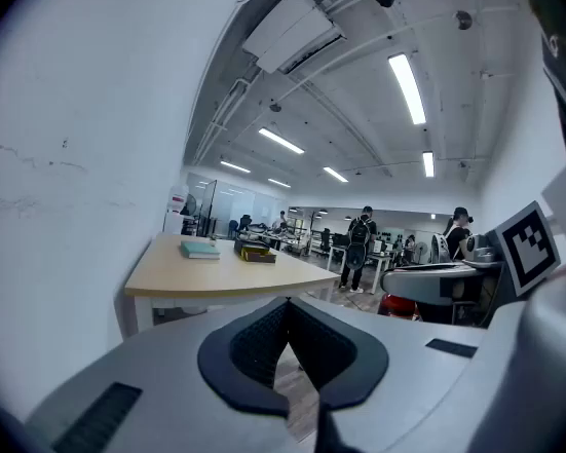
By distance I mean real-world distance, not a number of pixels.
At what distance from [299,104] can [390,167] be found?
363.9cm

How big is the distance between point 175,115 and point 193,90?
58.5cm

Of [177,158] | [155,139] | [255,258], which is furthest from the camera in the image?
[177,158]

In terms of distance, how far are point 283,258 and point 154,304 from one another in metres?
0.913

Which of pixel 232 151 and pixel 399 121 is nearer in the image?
pixel 399 121

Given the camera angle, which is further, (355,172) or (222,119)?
(355,172)

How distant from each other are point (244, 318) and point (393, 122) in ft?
13.226

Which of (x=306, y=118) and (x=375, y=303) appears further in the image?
(x=306, y=118)

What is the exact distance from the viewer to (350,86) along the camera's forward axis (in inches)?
76.85

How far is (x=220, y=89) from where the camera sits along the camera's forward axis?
2.403 meters

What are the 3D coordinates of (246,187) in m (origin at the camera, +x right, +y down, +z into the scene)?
(-1.439, -1.506, 5.801)

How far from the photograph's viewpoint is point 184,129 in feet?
5.574

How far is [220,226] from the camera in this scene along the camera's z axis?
5617mm

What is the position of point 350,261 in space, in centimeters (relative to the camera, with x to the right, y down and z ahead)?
(133.0, 70.1, 287.5)

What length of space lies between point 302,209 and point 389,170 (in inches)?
135.83

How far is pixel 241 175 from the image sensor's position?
5.685 m

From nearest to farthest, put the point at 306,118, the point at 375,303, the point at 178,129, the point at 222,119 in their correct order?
the point at 178,129
the point at 375,303
the point at 222,119
the point at 306,118

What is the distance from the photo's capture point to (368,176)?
5143 millimetres

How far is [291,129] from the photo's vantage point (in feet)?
12.645

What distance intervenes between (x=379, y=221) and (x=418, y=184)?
193.0 cm

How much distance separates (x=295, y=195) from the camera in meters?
5.951

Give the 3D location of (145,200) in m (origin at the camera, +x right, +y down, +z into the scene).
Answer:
(-0.694, -0.120, 0.630)

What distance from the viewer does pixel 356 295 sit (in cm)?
263.0
